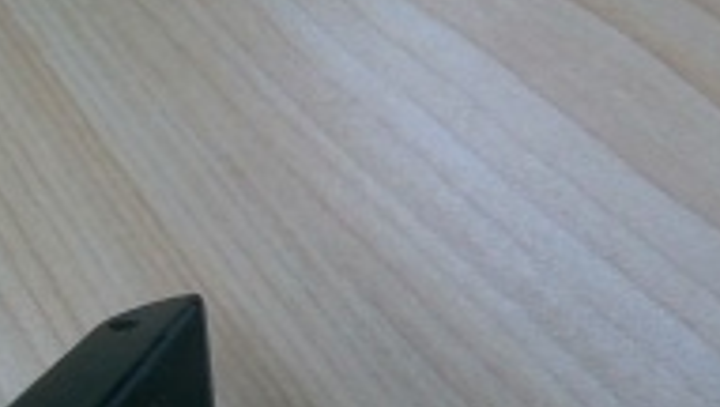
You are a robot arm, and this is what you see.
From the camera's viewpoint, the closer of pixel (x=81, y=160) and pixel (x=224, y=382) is pixel (x=224, y=382).
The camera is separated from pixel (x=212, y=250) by 11.9cm.
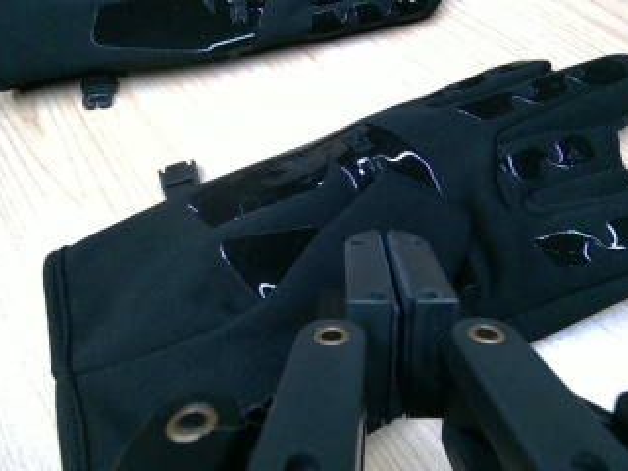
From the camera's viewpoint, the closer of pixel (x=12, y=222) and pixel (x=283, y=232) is pixel (x=283, y=232).
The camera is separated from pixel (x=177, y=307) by 11.6cm.
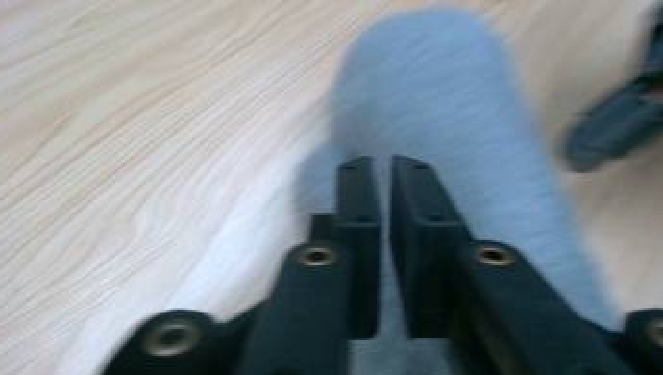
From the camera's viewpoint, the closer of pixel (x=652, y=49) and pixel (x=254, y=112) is pixel (x=652, y=49).
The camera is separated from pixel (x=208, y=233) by 19.1cm.
